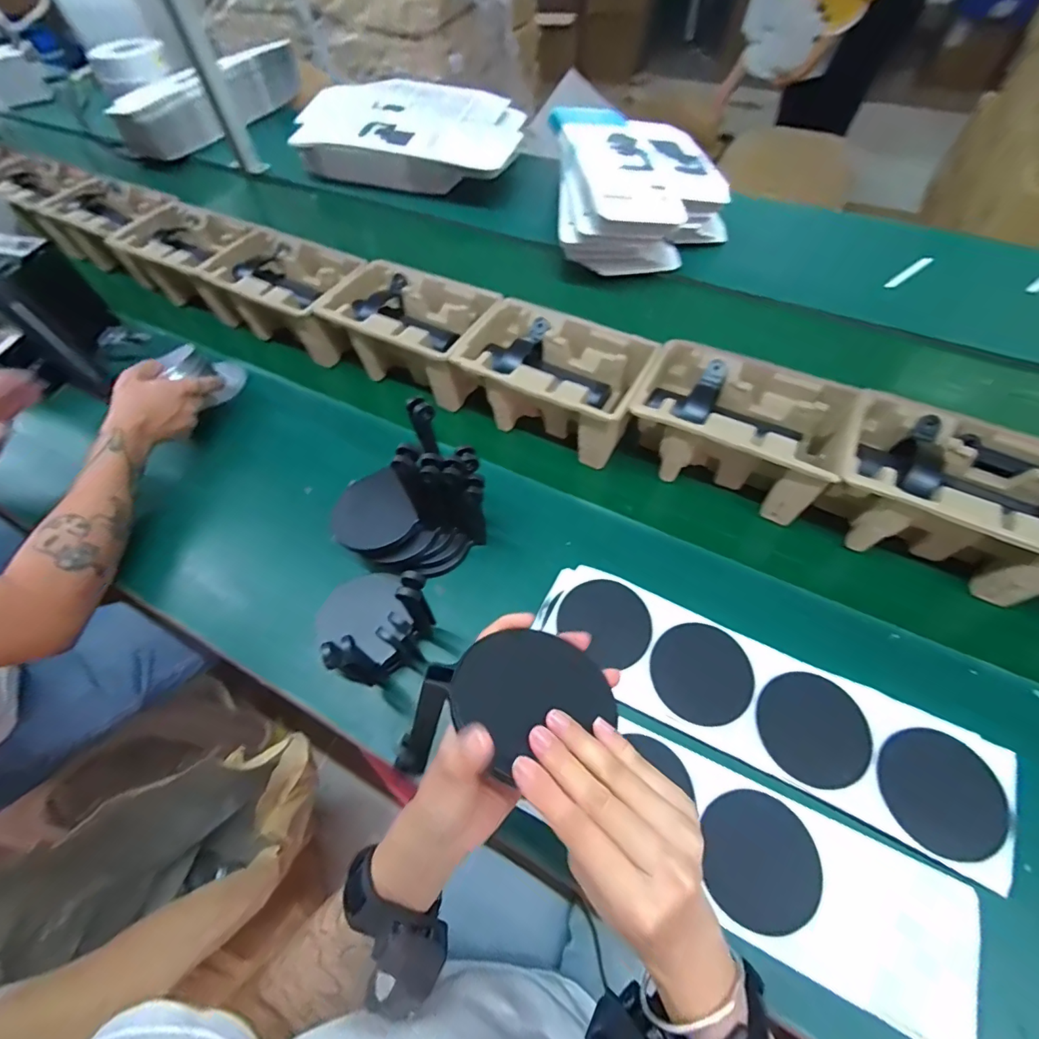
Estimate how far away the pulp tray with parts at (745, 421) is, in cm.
57.8
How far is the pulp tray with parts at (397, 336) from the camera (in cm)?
70.1
